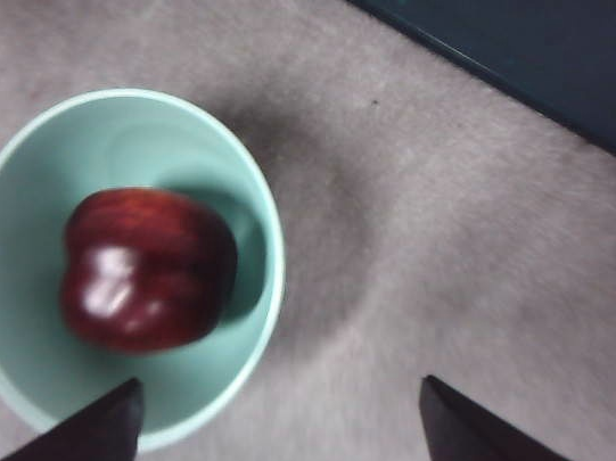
How far is the bowl from where the picture was taken?
Options: 32.0 cm | 19.6 cm
19.6 cm
In the real world, how wide is the plum?
Options: 2.8 cm | 5.9 cm | 8.6 cm | 4.0 cm
5.9 cm
Where along the depth axis is the plum, counting from the camera?
Options: 29.9 cm | 17.2 cm | 9.9 cm
17.2 cm
How far are the plum seen at [148, 270] and the bowl seen at [33, 171] from each other?
Options: 13.5 cm | 6.7 cm
6.7 cm
